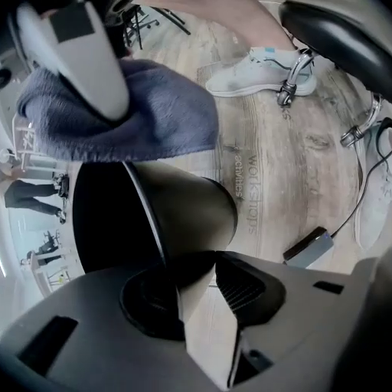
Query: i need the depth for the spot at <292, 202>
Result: 8.5 inches
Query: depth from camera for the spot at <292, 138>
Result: 8.3 inches
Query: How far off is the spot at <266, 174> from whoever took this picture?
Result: 9.6 inches
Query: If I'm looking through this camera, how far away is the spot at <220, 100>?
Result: 11.3 inches
